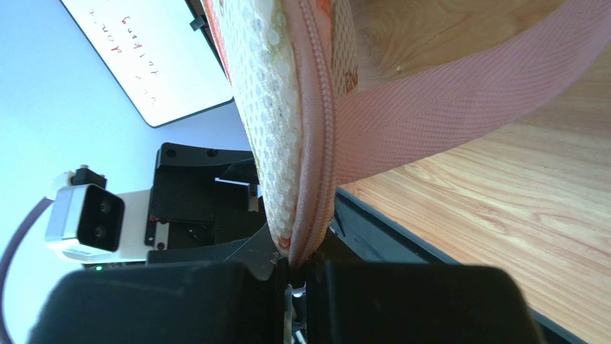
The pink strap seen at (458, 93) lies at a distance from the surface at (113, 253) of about 24.2 centimeters.
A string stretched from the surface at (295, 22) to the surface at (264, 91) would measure 1.8 centimeters.
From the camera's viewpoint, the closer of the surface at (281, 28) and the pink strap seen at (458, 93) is the surface at (281, 28).
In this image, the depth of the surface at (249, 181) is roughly 27.3 centimeters.
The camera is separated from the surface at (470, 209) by 17.5 centimeters.
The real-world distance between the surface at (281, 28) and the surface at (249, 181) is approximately 20.8 centimeters.
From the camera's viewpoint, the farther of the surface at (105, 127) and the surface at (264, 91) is the surface at (105, 127).
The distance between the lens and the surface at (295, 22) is 7.3 centimeters.
